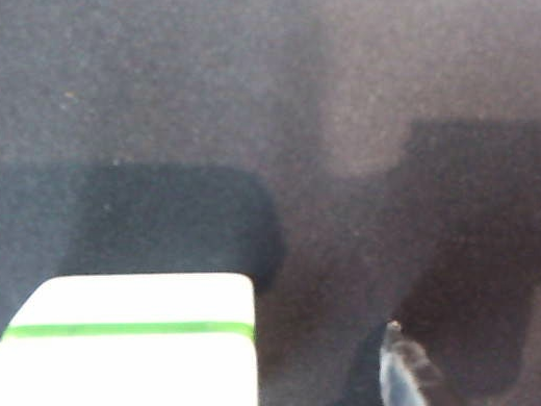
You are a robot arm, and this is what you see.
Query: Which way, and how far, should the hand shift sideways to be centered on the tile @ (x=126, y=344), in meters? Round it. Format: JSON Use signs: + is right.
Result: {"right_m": -0.01}
